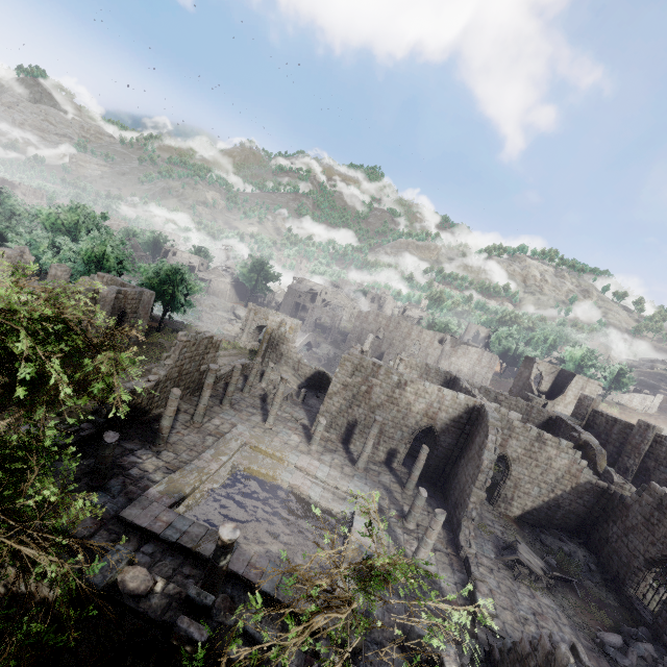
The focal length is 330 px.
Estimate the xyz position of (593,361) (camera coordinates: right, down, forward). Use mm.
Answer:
(58282, 6190, 74750)

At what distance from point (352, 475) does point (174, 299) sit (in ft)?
97.8

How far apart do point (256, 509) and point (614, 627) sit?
18.6 m

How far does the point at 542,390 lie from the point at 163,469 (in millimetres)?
45930

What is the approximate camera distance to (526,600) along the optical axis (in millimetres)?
16359

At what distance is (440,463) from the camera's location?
24312 mm

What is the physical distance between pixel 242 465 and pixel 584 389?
39.6 meters

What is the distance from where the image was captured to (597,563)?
20641mm

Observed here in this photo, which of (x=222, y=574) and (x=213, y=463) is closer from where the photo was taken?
(x=222, y=574)

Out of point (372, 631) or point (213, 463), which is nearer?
point (372, 631)

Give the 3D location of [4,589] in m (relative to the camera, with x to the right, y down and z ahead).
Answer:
(-6.52, 5.07, 6.61)

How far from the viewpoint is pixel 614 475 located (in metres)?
22.1

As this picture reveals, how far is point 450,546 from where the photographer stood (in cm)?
1830

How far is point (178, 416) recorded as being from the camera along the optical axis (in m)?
21.0

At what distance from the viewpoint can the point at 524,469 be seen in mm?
23266

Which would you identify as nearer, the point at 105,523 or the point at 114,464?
the point at 105,523

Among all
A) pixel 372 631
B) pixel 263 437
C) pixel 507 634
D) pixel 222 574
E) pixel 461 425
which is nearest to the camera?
pixel 222 574

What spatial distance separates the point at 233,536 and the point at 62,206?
52371mm

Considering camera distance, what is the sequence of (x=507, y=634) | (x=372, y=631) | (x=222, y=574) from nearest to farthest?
(x=222, y=574)
(x=372, y=631)
(x=507, y=634)

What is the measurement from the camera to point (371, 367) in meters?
24.7

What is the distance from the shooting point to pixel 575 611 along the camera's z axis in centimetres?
1681

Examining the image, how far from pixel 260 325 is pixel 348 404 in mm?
25364

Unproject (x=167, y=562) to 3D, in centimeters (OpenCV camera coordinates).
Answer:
(-587, 808, 1178)
